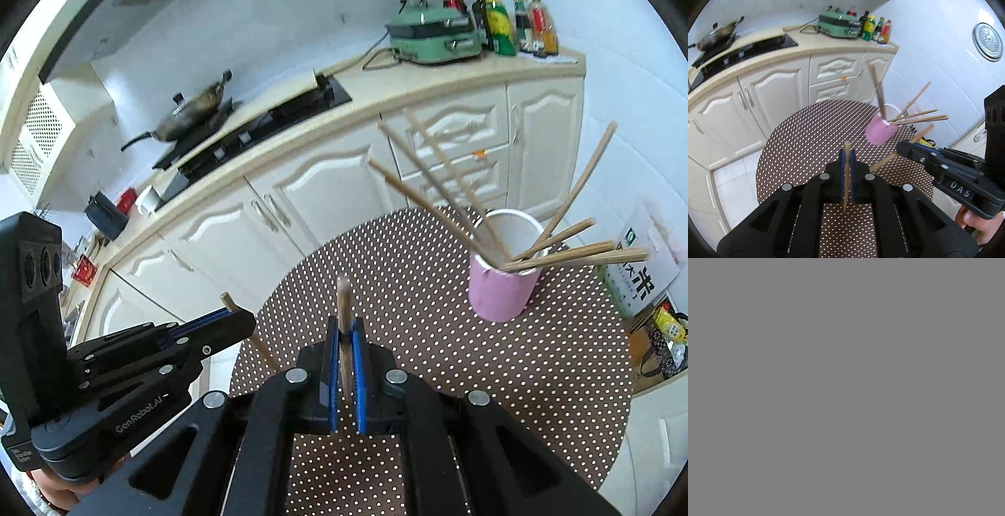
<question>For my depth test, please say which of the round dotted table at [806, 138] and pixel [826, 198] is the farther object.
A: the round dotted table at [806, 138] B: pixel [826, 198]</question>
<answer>A</answer>
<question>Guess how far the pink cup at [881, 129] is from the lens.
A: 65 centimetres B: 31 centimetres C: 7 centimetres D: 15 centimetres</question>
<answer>B</answer>
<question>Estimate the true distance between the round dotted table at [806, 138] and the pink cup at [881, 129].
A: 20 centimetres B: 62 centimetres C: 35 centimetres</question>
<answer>A</answer>
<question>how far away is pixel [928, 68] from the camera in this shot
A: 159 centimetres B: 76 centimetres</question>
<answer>B</answer>
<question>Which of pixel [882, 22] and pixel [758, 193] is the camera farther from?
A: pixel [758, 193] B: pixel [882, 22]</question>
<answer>B</answer>
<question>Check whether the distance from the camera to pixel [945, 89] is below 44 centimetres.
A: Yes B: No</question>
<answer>B</answer>
